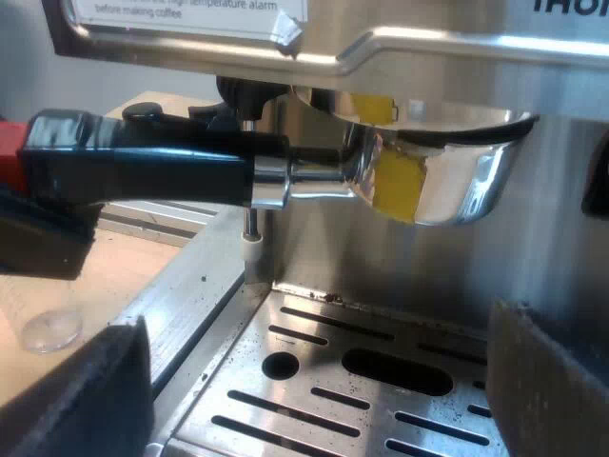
The shiny metal holder at pixel x=447, y=181 — depth (cm)? Return JSON.
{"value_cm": 20.2}

i need the depth for the spot at pixel x=339, y=316
I need it in cm. Return JSON.
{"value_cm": 33.1}

Who is nearer to the camera, the spot at pixel x=417, y=83 or the spot at pixel x=475, y=311? Return JSON.
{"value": "spot at pixel x=417, y=83"}

